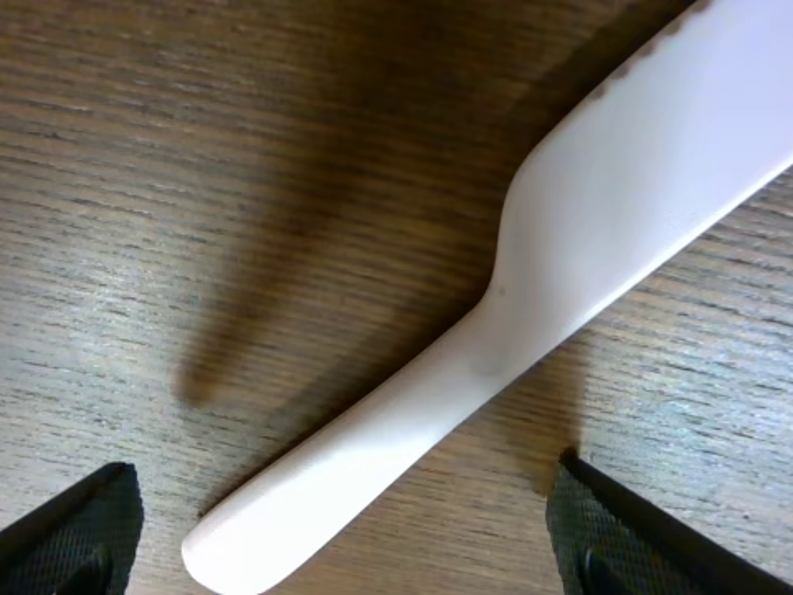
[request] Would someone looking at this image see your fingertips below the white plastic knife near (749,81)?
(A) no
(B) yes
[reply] (B) yes
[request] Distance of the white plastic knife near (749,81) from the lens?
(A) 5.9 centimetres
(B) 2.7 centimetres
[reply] (A) 5.9 centimetres
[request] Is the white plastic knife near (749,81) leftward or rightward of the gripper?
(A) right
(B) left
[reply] (A) right
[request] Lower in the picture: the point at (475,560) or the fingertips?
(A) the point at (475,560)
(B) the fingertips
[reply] (A) the point at (475,560)
